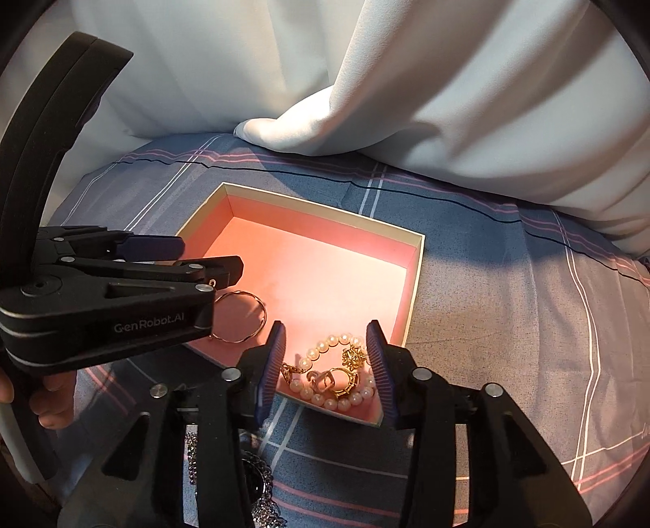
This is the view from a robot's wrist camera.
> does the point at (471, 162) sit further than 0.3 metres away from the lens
No.
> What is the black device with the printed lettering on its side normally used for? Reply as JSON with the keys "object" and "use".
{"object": "gripper", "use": "grasping and moving objects"}
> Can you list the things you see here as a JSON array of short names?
["open pink box", "pearl bracelet", "gold-coloured jewelry", "thin metal hoop", "silver-coloured chain", "blue plaid cloth", "white fabric", "black grippers", "hand"]
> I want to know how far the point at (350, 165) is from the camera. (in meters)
Around 0.327 metres.
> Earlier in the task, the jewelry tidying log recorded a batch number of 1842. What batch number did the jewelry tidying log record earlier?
The log recorded batch number 1842.
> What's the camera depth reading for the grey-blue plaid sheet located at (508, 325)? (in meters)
Around 0.183 metres.
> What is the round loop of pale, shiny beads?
It looks like a pearl-style bracelet.
